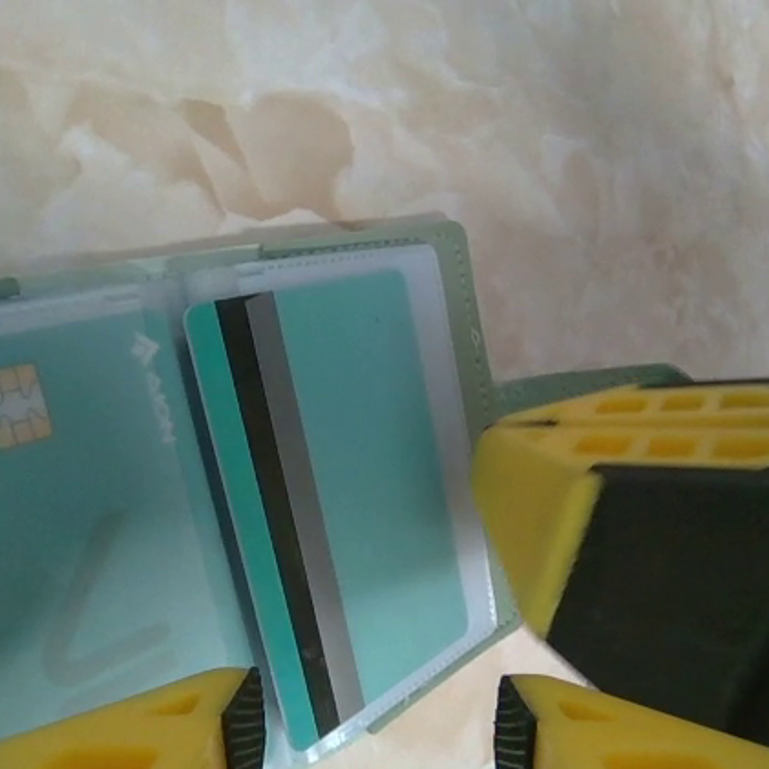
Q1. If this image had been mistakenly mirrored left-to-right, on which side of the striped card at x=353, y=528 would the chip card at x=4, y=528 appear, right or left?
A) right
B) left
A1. A

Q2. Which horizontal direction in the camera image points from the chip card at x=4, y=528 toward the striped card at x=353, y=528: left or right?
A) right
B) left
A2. A

